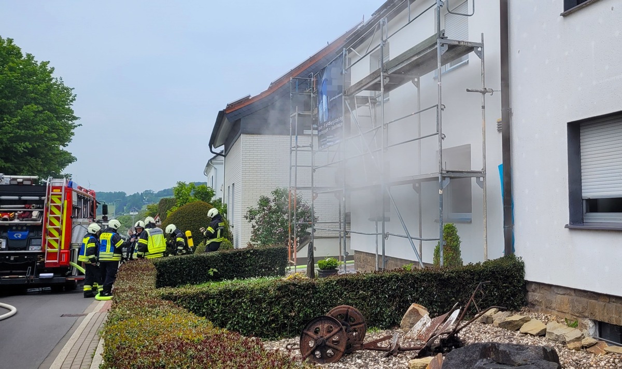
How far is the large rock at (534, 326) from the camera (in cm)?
647.3
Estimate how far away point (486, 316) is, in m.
7.090
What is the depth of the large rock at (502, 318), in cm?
694.9
